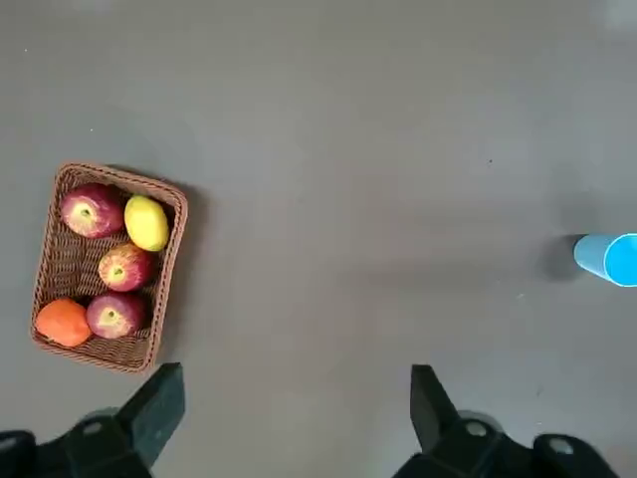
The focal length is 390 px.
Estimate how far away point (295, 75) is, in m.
0.59
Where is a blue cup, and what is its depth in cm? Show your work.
Position in the image: (607, 254)
Opposite edges: (605, 235), (605, 279)
Size in pixels = 279 - 235 = 44 px
Real size ≈ 6.4 cm
Depth = focal length · real size / size in pixels = 390 · 6.4 / 44 = 56.7 cm
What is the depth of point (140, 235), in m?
0.57
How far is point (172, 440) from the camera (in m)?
0.67
